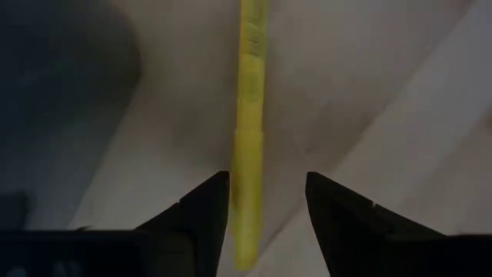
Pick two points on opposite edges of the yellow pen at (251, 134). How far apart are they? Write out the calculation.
True size ≈ 1.2 cm
Opposite edges: (235, 134), (262, 135)
Size in the image = √((262 − 235)² + (135 − 134)²) = 27 px
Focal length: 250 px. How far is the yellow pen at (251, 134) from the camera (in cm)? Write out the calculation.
Depth = focal length × true size / size in the image = 250 × 1.2 / 27 = 11.1 cm
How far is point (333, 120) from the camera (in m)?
0.12
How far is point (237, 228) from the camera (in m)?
0.12
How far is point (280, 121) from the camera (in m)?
0.12
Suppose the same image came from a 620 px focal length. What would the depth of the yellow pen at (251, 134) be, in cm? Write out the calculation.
Depth = focal length × true size / size in the image = 620 × 1.2 / 27 = 27.6 cm
